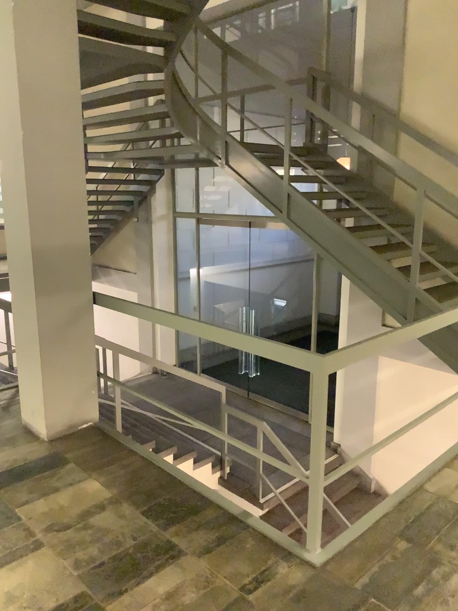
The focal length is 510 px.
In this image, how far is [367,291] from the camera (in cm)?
426

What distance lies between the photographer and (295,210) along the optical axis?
4645mm

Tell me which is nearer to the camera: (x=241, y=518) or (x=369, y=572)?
(x=369, y=572)

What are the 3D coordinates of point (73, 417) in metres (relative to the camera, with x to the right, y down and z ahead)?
(-1.01, 0.78, 3.30)

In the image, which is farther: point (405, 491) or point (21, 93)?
point (21, 93)

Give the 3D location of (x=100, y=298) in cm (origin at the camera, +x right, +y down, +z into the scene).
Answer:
(-82, 0, 323)

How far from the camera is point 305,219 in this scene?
14.9ft

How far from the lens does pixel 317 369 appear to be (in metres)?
2.06

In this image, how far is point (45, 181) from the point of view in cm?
295

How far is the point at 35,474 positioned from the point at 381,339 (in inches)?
78.2

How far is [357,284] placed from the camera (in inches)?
169

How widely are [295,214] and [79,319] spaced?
2323mm

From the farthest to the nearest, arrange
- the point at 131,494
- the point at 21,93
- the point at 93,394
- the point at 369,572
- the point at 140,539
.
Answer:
1. the point at 93,394
2. the point at 21,93
3. the point at 131,494
4. the point at 140,539
5. the point at 369,572

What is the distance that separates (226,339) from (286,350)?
0.33 meters

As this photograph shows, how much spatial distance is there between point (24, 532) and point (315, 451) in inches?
54.3

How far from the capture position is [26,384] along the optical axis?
11.0 feet

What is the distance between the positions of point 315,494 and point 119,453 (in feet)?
4.43

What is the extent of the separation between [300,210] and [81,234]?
7.19 feet

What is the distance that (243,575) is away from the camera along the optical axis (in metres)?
2.07

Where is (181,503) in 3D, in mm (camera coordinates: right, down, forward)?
(-233, 1019, 2516)

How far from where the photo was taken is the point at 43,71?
9.25 ft

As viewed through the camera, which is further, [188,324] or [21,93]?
[21,93]

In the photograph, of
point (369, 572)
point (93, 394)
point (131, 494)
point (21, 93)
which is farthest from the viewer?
point (93, 394)
